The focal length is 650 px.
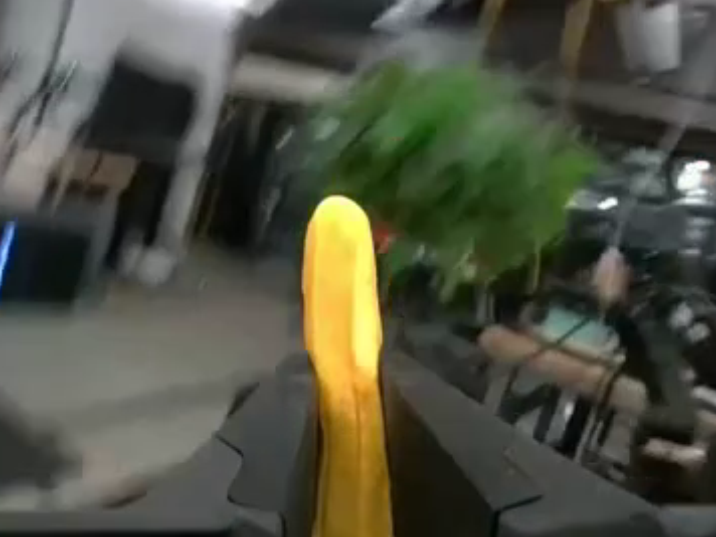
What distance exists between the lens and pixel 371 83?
0.522m

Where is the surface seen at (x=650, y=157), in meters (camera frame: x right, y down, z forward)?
(1.815, -0.695, 4.307)

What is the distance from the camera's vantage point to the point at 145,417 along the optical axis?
2.706 m

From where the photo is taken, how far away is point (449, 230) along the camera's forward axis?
504 mm

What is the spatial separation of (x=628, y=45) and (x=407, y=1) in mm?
1489

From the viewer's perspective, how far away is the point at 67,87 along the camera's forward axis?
384.0 centimetres

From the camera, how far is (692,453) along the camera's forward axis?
55.0cm

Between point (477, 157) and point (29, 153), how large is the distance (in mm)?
3910

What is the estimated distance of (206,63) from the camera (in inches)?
180.94

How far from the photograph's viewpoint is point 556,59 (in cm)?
448.5

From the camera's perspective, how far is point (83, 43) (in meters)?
3.878

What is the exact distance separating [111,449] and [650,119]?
3.747 metres

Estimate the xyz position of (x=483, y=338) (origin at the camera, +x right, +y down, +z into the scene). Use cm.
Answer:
(41.1, 23.6, 224.4)

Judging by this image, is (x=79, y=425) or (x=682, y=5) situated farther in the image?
(x=682, y=5)

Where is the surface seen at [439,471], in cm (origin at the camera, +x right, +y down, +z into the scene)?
(0.9, 2.3, 7.5)

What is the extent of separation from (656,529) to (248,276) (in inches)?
220.11

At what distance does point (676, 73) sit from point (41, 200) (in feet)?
12.907

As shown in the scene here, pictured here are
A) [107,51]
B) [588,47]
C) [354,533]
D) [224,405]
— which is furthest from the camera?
[588,47]

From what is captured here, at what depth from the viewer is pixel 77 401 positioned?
2594mm

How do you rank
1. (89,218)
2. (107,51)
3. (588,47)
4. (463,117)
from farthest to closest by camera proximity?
(588,47), (107,51), (89,218), (463,117)

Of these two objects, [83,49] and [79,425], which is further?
[83,49]

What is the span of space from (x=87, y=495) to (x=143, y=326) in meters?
1.931

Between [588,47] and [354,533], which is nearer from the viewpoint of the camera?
[354,533]
